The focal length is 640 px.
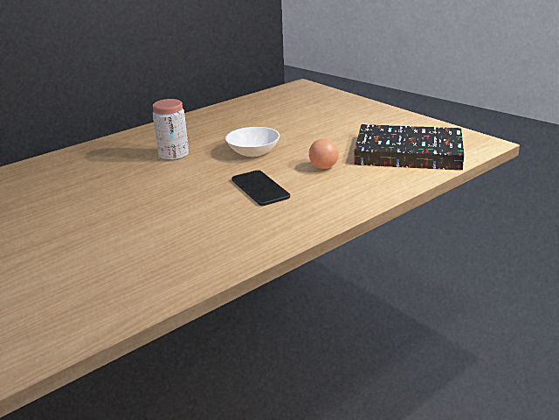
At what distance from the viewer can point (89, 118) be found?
67.39 inches

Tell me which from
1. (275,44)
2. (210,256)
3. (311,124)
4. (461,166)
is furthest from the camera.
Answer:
(275,44)

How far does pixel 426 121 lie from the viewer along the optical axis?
1648 mm

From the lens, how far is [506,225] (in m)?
2.593

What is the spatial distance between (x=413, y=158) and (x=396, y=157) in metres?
0.036

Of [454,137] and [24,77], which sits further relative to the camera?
[24,77]

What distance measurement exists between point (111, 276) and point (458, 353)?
123.9cm

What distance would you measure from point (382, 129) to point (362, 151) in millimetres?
139

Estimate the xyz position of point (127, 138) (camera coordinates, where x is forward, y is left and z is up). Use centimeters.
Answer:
(162.2, 38.8, 18.1)

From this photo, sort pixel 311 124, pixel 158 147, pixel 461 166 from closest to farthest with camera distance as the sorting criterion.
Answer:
pixel 461 166 → pixel 158 147 → pixel 311 124

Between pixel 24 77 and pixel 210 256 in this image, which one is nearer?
pixel 210 256

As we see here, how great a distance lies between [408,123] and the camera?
5.370 ft

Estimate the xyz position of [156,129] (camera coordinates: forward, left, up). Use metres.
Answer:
(1.459, 0.281, 0.183)

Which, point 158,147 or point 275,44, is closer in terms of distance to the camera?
point 158,147

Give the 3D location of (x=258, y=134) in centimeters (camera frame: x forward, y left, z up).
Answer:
(154.9, 5.0, 18.4)

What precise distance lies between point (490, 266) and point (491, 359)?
1.678 ft

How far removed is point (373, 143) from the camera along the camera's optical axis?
4.736ft

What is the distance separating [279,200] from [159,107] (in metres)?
0.374

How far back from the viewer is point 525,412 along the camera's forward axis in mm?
1721

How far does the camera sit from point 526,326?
2.032 metres

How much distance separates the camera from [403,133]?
1.487 metres

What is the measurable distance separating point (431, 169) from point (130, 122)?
2.847 feet

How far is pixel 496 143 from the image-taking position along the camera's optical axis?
150.5 centimetres
